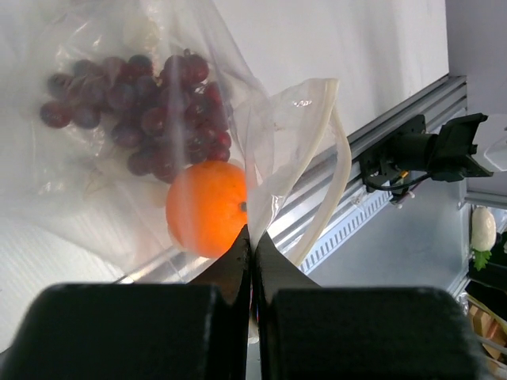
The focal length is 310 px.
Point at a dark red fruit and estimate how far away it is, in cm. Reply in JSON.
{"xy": [55, 114], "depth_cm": 24.3}
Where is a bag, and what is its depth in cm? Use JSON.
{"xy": [143, 128], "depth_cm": 28.0}
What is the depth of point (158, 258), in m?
0.312
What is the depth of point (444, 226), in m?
0.725
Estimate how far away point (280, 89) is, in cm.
37.2
